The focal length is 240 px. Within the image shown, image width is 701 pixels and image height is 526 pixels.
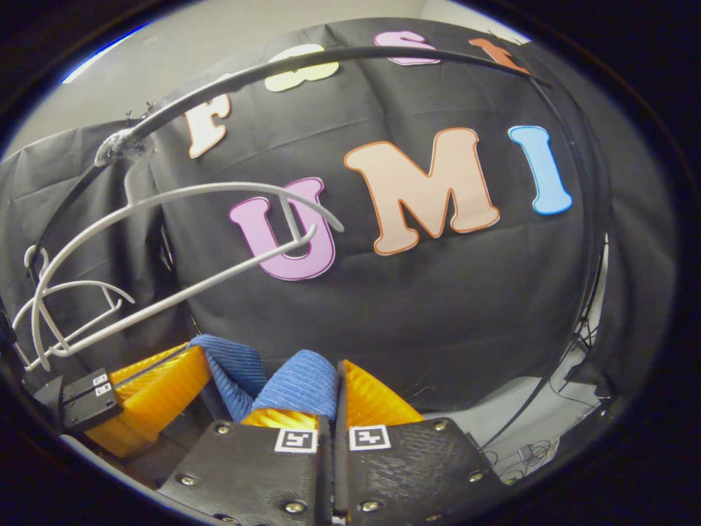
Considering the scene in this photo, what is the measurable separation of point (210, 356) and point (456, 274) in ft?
1.875

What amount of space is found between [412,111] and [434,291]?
1.739 ft

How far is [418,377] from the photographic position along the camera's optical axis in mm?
683

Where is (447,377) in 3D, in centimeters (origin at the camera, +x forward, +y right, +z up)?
(67.8, 35.3, -44.6)

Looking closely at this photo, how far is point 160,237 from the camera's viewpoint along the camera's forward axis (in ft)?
2.000

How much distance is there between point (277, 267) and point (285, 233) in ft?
0.360

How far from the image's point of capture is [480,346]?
0.615 m

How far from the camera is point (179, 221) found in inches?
24.74

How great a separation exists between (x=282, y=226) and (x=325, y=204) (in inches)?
5.34

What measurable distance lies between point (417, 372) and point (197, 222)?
0.906 m

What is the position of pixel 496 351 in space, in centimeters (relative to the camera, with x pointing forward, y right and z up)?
(61.5, 49.3, -32.2)

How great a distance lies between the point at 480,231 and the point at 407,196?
209 mm

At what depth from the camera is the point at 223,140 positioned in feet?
1.749

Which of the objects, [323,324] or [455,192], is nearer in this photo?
[455,192]

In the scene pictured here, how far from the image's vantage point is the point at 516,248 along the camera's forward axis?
51.1 centimetres

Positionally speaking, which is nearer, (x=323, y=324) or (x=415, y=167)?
(x=415, y=167)

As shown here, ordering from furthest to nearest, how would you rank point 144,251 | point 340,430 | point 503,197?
point 144,251 > point 503,197 > point 340,430

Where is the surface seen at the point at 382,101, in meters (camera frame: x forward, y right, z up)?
(0.455, 0.093, 0.465)

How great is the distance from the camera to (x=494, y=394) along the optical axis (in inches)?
39.75

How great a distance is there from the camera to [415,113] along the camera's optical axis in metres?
0.453

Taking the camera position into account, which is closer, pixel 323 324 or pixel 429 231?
pixel 429 231

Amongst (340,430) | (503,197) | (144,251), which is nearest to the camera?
(340,430)

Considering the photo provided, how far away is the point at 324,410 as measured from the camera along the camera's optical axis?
8.0 cm
